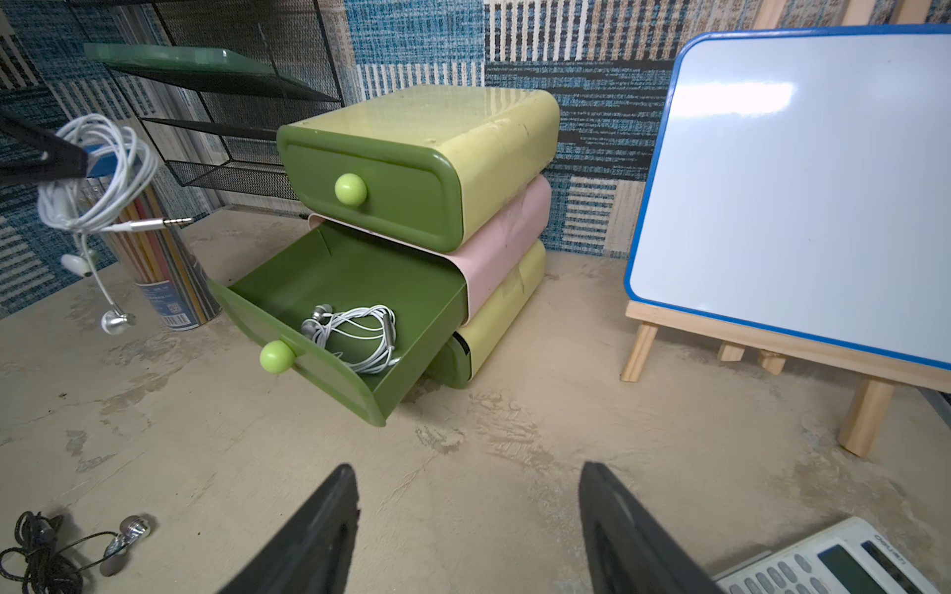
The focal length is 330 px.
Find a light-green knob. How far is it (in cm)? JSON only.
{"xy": [279, 357], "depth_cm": 24.9}
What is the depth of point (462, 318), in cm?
29.3
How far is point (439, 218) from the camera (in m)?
0.24
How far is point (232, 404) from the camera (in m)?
0.35
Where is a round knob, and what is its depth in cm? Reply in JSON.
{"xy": [348, 188], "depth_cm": 26.3}
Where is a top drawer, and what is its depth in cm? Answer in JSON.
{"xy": [441, 151], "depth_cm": 22.1}
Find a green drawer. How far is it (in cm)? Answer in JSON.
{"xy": [342, 267], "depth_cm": 38.6}
